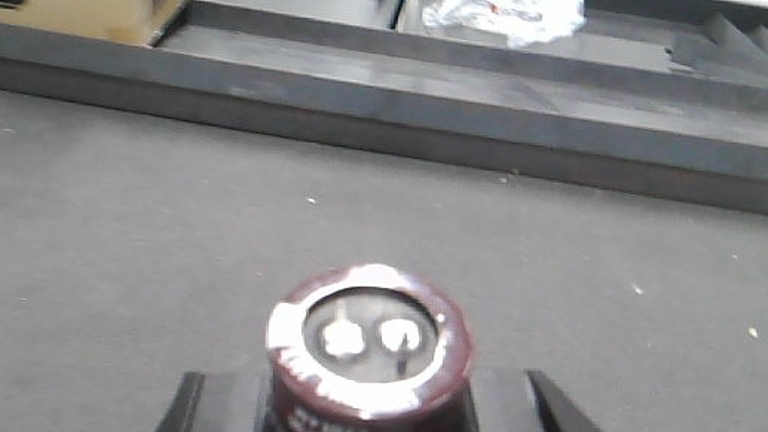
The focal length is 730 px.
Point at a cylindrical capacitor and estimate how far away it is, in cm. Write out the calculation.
Location: (366, 385)
Endpoints: (272, 421), (464, 412)
Size in pixels = sqrt((464 - 272)**2 + (421 - 412)**2) = 192 px
Actual size ~ 2.8 cm
Distance = focal length * actual size / size in pixels = 730 * 2.8 / 192 = 10.6 cm
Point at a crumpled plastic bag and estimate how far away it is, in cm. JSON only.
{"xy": [504, 2], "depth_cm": 138.1}
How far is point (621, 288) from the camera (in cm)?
65.7
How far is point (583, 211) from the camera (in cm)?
76.2
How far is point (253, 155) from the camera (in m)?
0.77
